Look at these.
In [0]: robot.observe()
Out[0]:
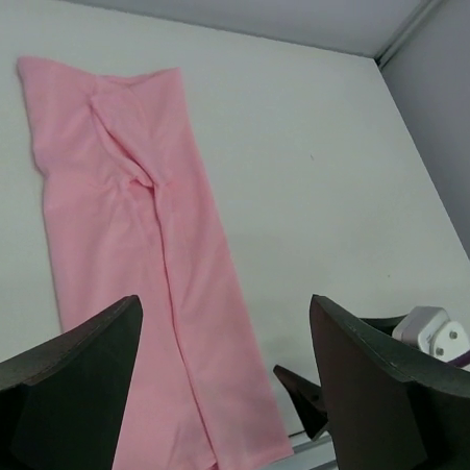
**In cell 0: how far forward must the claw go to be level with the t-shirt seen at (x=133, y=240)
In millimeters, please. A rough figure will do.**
253

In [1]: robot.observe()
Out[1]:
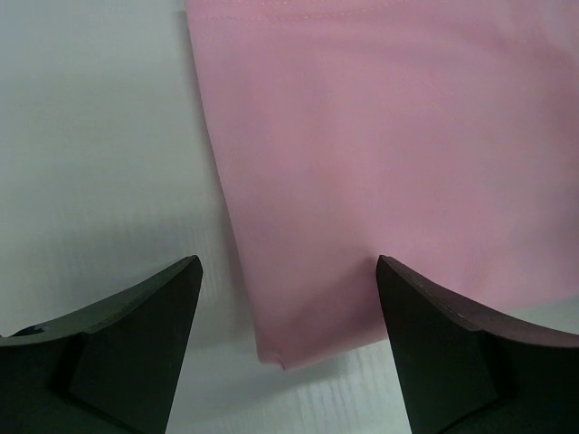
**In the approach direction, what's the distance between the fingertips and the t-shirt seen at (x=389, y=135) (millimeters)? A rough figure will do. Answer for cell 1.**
62

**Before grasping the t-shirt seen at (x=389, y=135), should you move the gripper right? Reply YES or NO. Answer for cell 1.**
YES

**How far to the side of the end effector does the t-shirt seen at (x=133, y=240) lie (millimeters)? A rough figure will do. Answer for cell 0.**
left 116

